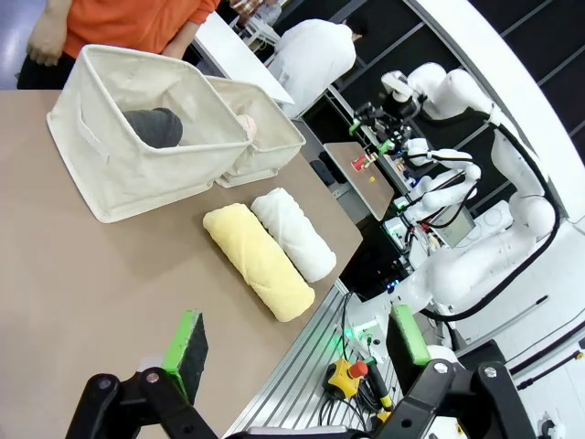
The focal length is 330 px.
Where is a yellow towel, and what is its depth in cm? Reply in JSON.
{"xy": [254, 253], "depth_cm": 52.7}
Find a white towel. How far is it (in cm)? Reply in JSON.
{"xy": [277, 209], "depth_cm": 66.6}
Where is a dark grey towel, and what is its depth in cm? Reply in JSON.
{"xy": [157, 127], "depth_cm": 49.6}
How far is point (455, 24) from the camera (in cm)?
323.5
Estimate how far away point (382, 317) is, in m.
0.965
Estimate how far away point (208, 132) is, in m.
0.606
